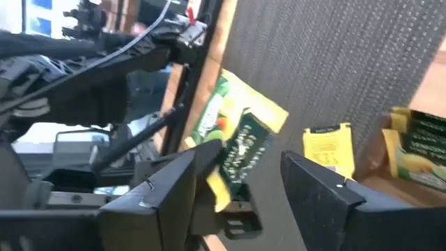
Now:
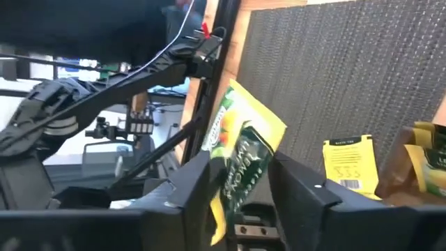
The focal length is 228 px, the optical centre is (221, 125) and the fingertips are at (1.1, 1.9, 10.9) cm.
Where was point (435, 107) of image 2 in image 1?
[409, 97]
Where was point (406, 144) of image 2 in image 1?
[384, 129]
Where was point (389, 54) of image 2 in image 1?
[371, 45]
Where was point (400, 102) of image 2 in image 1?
[378, 92]
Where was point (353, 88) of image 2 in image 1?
[335, 78]
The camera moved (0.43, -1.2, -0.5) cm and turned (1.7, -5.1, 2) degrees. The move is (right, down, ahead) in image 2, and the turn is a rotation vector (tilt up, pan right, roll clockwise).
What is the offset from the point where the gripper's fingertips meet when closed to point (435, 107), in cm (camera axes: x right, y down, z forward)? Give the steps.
Same point in image 1: (409, 97)
Lens distortion: small
With the camera's turn undone = (409, 97) rotated by (-1.7, 5.1, -2) degrees = (444, 94)
Shift in y = 94 − 107 = -13 px
Pixels from centre = 94 − 125 = -31 px
Depth = (focal length × move down − pixels from centre × move ahead) ÷ shift = (228 × (-1.2) − (-31) × (-0.5)) ÷ (-13) = (-273.6 − 15.5) ÷ (-13) = -289.1 ÷ (-13) = 22.2 cm
Right of the camera ≈ 21.1 cm
Down from the camera ≈ -1.7 cm
From the fingertips = (right, down, depth) − fingertips = (21.1, -1.7, 22.2) − (1.1, 1.9, 10.9) = (20.0, -3.6, 11.3) cm
Would the fingertips close on that exact spot? no
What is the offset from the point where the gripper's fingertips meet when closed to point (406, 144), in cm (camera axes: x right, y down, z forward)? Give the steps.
Same point in image 1: (384, 129)
Lens distortion: small
With the camera's turn undone = (384, 129) rotated by (-1.7, 5.1, -2) degrees = (417, 130)
Shift in y = 130 − 144 = -14 px
Pixels from centre = 130 − 125 = 5 px
Depth = (focal length × move down − pixels from centre × move ahead) ÷ shift = (228 × (-1.2) − 5 × (-0.5)) ÷ (-14) = (-273.6 − (-2.5)) ÷ (-14) = -271.1 ÷ (-14) = 19.4 cm
Right of the camera ≈ 16.0 cm
Down from the camera ≈ 1.7 cm
From the fingertips = (right, down, depth) − fingertips = (16.0, 1.7, 19.4) − (1.1, 1.9, 10.9) = (14.9, -0.2, 8.5) cm
Would the fingertips close on that exact spot? no
